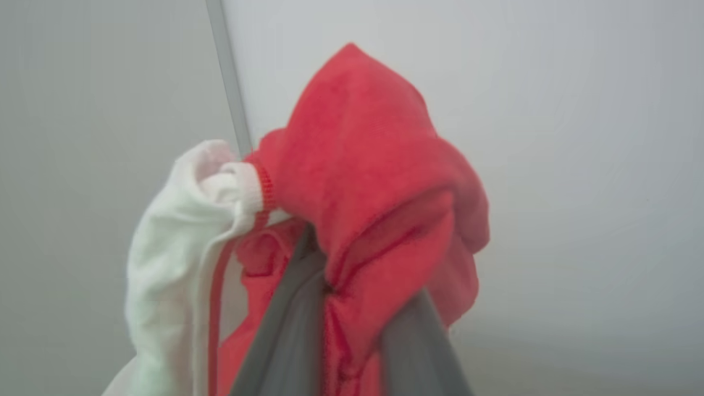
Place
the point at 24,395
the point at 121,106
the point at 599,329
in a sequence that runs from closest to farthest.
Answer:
the point at 24,395 < the point at 121,106 < the point at 599,329

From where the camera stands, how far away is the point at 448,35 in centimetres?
44.2

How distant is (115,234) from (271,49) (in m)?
0.336

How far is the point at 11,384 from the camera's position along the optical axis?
332mm

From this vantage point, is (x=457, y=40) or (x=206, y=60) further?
(x=206, y=60)

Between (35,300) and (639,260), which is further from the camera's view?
(639,260)

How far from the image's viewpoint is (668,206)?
16.23 inches

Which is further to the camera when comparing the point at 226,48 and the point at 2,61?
the point at 226,48

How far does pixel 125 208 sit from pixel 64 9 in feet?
0.779

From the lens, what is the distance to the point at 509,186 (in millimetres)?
480

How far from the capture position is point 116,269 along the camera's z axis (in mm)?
413

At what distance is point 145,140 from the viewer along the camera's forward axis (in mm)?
442

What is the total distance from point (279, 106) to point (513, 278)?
45.0 cm

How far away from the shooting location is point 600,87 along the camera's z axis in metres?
0.397

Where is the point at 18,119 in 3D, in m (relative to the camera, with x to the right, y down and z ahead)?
(-0.347, -0.082, 0.366)

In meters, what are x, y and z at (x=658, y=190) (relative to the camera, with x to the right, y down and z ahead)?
(0.374, -0.009, 0.410)

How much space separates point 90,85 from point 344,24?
1.056ft

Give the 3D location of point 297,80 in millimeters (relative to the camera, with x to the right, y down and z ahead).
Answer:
(-85, -182, 548)

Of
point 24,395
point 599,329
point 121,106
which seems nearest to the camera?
point 24,395

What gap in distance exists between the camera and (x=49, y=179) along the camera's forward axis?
1.197 feet

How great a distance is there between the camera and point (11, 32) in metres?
0.367

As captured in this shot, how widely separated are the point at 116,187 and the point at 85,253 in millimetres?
77

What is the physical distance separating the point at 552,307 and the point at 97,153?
2.062 feet
